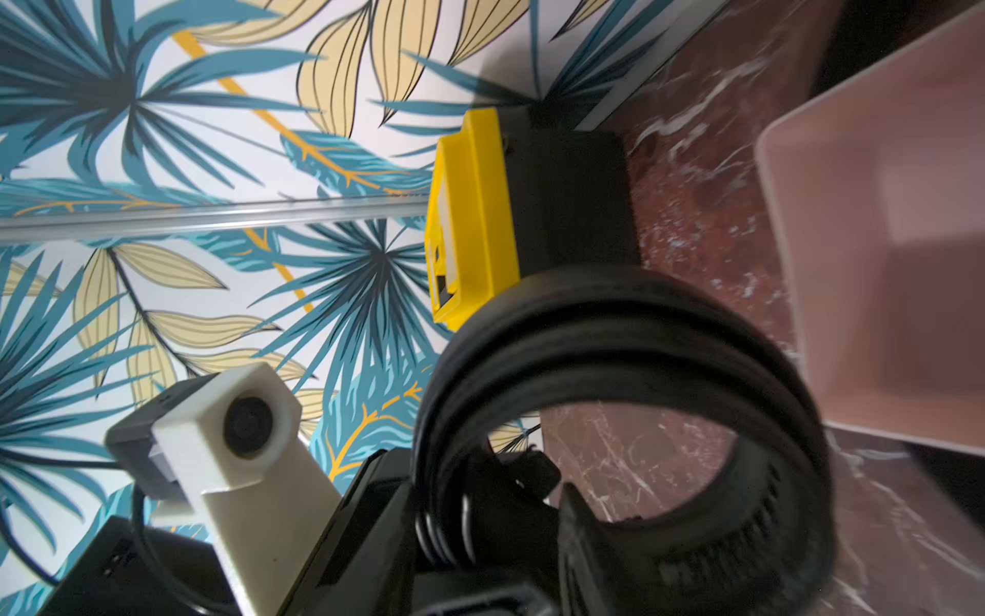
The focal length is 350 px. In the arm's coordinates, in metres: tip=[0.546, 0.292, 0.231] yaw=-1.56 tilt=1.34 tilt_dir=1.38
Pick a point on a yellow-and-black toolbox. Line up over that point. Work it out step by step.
Yellow-and-black toolbox: at (475, 214)
Going straight down, the gripper lands at: (486, 500)
Gap right in the picture ≈ -0.218 m
Gap up in the picture ≈ 0.064 m
Picture right, in the arm's axes = (cos(yaw), sin(yaw)) = (cos(-1.56), sin(-1.56)) = (0.011, -1.000)
Picture up, in the arm's axes = (-sin(yaw), cos(yaw)) = (1.000, 0.011)
Move = gap right × picture right + gap up × picture up = -0.218 × (0.011, -1.000) + 0.064 × (1.000, 0.011) = (0.062, 0.219) m
Goal = tip + move = (0.546, 0.292) + (0.062, 0.219) = (0.608, 0.511) m
Distance to move = √(0.062² + 0.219²) = 0.228 m
Lined up before the move (within 0.02 m)? 0.228 ≥ 0.02, so no
